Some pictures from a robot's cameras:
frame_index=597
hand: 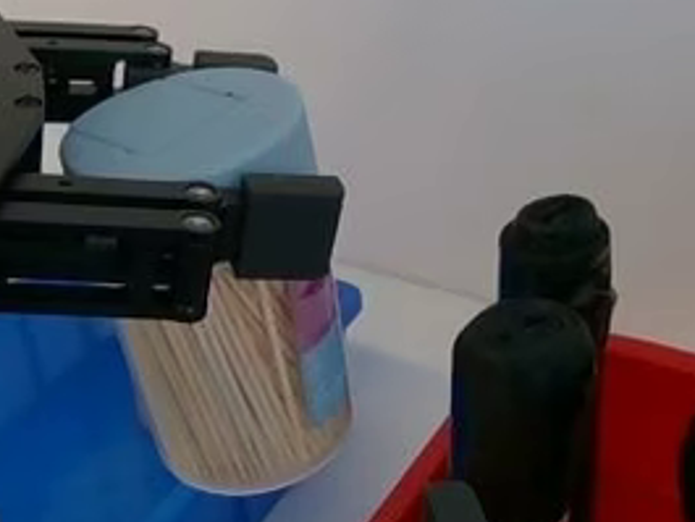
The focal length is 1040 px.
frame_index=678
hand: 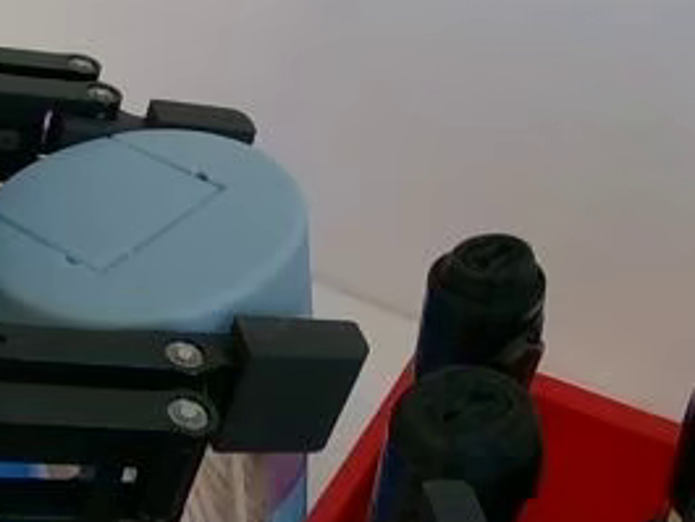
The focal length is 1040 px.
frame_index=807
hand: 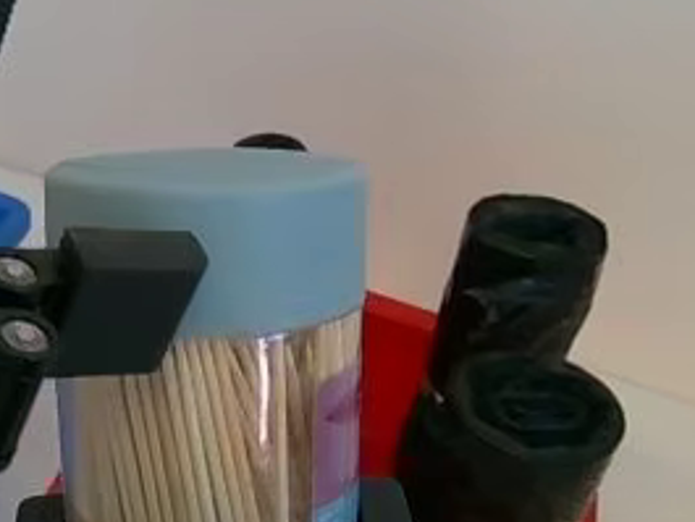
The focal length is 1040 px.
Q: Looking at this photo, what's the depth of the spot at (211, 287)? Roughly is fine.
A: 12 cm.
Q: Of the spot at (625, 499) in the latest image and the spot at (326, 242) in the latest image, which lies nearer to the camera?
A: The spot at (326, 242) in the latest image, I think.
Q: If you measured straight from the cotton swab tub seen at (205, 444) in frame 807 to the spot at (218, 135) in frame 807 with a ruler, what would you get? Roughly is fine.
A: Around 42 cm.
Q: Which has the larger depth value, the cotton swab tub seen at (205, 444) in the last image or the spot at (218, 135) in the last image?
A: The farther one is the spot at (218, 135) in the last image.
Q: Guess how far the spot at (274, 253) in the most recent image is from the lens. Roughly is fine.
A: Looks like 12 cm.
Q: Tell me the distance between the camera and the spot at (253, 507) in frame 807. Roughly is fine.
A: Estimated at 12 cm.
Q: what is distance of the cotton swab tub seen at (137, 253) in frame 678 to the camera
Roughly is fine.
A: Estimated at 14 cm.
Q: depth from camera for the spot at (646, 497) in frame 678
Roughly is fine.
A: Roughly 43 cm.
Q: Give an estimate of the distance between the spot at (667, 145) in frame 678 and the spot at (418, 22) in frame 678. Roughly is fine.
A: Roughly 12 cm.
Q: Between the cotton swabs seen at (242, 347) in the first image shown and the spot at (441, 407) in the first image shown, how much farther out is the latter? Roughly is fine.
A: By about 34 cm.
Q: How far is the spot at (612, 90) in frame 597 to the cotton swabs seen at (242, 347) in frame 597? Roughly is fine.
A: 36 cm or so.
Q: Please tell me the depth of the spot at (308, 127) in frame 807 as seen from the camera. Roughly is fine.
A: Depth: 52 cm.
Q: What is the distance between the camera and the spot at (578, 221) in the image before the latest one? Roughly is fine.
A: Its depth is about 51 cm.
